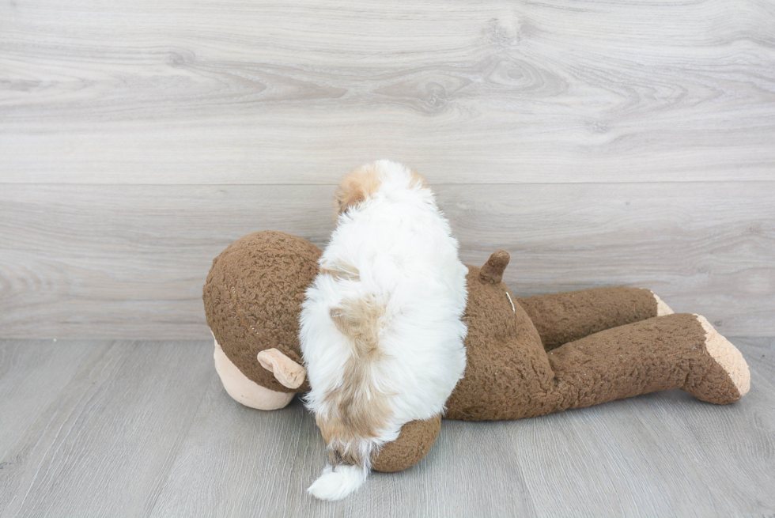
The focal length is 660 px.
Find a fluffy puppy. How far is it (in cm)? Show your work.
Pixel: (380, 319)
Edge pixels: (354, 489), (404, 167)
Span in pixels = √((404 - 354)² + (489 - 167)²) = 326 px
Real span ≈ 28.1 cm
Depth = focal length × real span / span in pixels = 660 × 28.1 / 326 = 56.9 cm
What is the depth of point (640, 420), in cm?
66.6
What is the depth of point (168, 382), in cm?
73.6
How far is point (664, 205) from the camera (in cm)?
76.7
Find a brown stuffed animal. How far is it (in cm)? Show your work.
Pixel: (496, 342)
Edge pixels: (207, 319), (745, 366)
Span in pixels = √((745 - 207)² + (366 - 319)²) = 540 px
Real span ≈ 53.4 cm
Depth = focal length × real span / span in pixels = 660 × 53.4 / 540 = 65.3 cm
